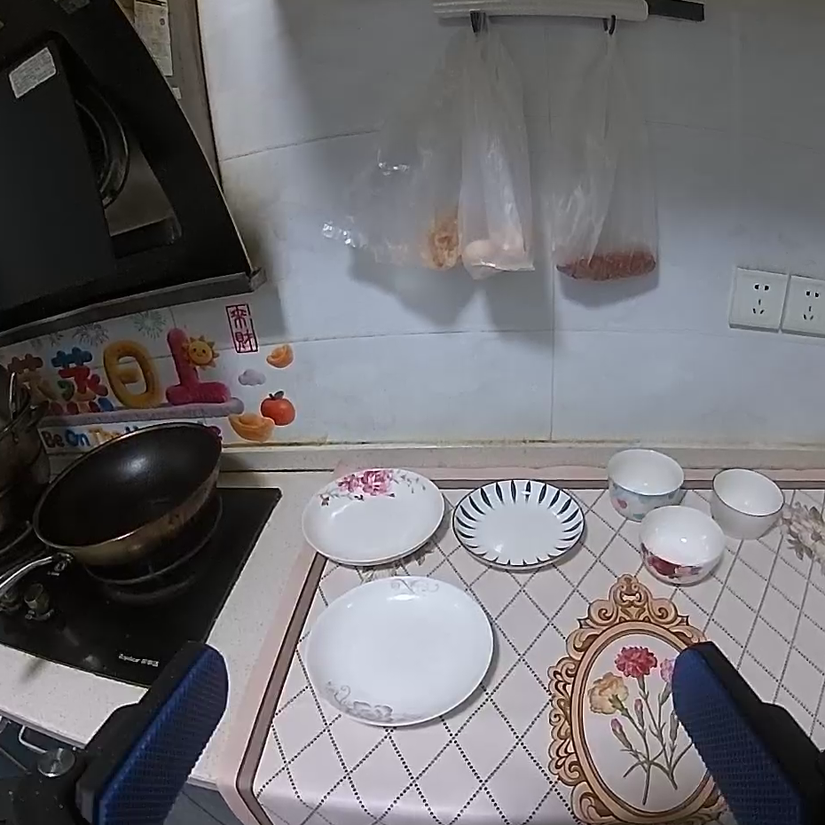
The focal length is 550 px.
the depth at the plain white ceramic plate at pixel (x=400, y=650)?
a: 6.3 inches b: 12.3 inches c: 24.1 inches d: 3.2 inches
c
What is the true 3D distance from the black wok at pixel (x=129, y=498) to the plain white ceramic plate at pixel (x=400, y=650)?
a: 20.3 inches b: 2.4 inches c: 4.9 inches d: 10.0 inches
a
Across, is the plain white ceramic plate at pixel (x=400, y=650) bigger than 10 inches?
a: Yes b: No
b
the depth at the black wok at pixel (x=129, y=498)?
a: 19.6 inches b: 12.6 inches c: 30.5 inches
c
